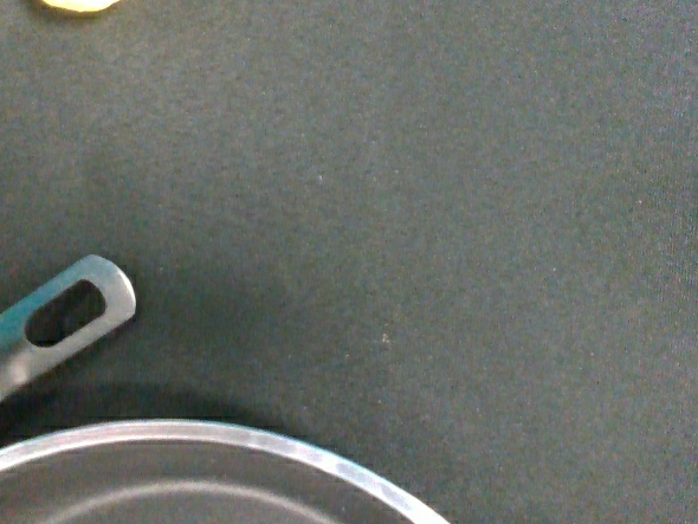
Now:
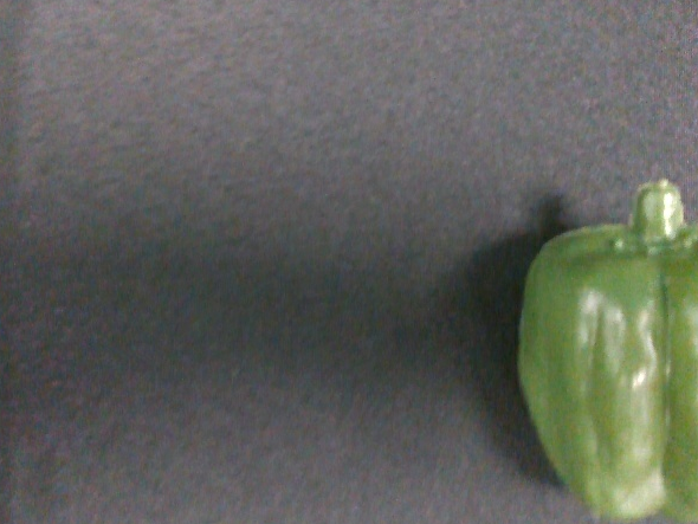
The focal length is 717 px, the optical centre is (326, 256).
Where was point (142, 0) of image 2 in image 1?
[472, 5]
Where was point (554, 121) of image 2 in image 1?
out of view
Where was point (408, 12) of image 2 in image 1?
[669, 1]
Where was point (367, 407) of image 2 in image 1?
[655, 292]
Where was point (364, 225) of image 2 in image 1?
[646, 159]
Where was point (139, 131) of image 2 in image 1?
[474, 101]
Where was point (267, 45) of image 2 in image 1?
[567, 31]
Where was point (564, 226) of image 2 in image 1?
out of view
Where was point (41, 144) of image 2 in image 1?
[404, 116]
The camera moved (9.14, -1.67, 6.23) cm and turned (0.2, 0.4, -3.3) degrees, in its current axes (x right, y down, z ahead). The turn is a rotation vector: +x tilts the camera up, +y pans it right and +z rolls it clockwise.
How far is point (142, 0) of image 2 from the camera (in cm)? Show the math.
In image 1: (472, 5)
Lens distortion: small
Without the rotation = (472, 5) rotated by (-0.2, -0.4, 3.3) degrees = (481, 17)
Disparity in x = 481 - 142 = 339 px
Pixels from centre = 481 - 326 = 155 px
Depth = (focal length * move right - pixels from centre * move ahead) / disparity = (717 * 9.14 - 155 * 6.23) / 339 = (6553.38 - 965.65) / 339 = 5587.73 / 339 = 16.5 cm
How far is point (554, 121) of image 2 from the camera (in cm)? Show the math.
In image 1: out of view, so can't triangulate
Estimated depth ~ 16.5 cm
